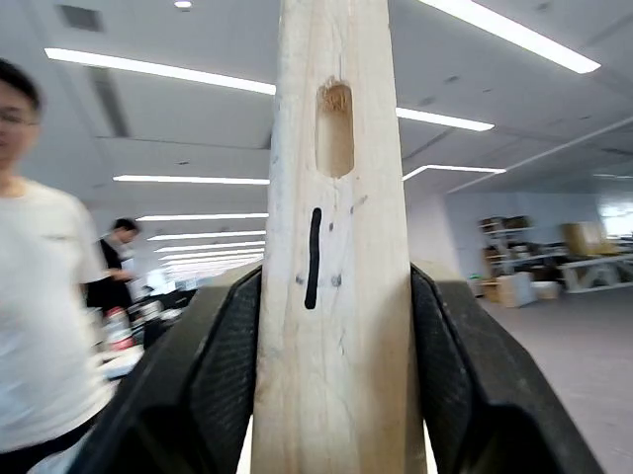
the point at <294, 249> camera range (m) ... 0.080
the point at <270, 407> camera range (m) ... 0.073
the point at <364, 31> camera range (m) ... 0.099
